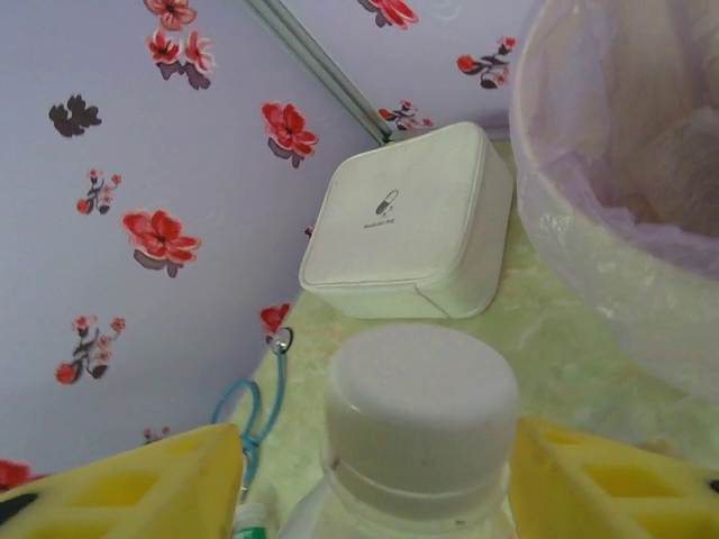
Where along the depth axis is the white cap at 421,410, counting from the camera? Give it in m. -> 0.079
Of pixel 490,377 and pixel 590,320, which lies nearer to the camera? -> pixel 490,377
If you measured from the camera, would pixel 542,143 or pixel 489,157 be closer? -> pixel 542,143
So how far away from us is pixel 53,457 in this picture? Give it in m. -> 0.626
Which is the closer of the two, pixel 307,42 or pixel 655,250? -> pixel 655,250
